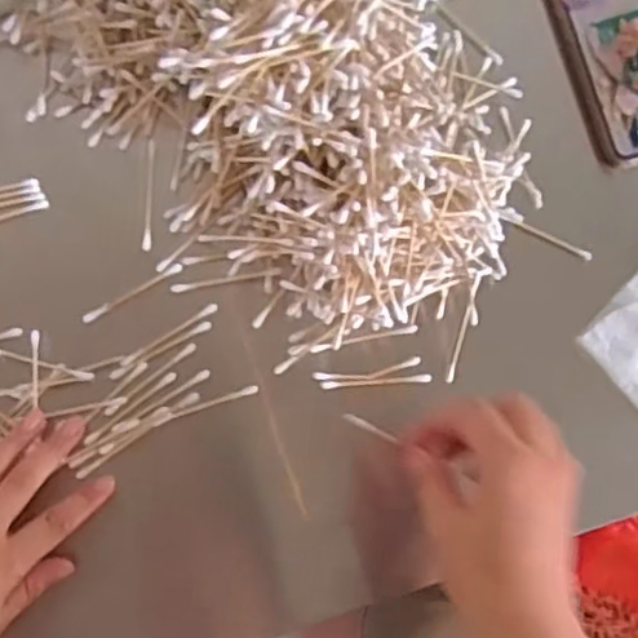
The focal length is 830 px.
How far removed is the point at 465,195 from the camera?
52.8 centimetres

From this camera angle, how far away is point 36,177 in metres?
0.54

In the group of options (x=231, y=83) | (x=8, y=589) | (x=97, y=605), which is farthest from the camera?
(x=97, y=605)

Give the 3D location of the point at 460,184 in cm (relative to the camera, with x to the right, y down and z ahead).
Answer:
(8.3, -7.7, 52.4)

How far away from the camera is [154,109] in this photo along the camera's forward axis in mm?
551

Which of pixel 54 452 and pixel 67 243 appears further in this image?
pixel 67 243

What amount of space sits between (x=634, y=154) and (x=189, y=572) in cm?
58.5

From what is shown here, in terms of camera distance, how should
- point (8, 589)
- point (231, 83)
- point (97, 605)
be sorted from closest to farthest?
1. point (8, 589)
2. point (231, 83)
3. point (97, 605)

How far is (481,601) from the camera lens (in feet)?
1.26

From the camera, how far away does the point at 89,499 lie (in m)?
0.48

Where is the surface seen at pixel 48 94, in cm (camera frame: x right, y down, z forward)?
(-17.5, -14.1, 55.0)

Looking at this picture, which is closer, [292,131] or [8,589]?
[8,589]

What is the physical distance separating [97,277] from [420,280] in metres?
0.20

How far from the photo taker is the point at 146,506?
33.67 inches

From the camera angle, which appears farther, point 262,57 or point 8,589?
point 262,57

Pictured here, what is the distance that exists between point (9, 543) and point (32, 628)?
372 millimetres

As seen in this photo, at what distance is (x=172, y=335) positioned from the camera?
0.53 m

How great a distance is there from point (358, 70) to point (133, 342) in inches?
8.20

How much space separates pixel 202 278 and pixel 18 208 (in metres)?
0.12

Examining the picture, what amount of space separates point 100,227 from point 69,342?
0.252 ft

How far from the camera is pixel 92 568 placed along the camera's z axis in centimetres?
82.0

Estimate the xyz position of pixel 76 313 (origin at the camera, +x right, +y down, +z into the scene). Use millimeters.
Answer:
(-155, -3, 524)

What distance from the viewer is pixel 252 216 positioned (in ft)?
1.78
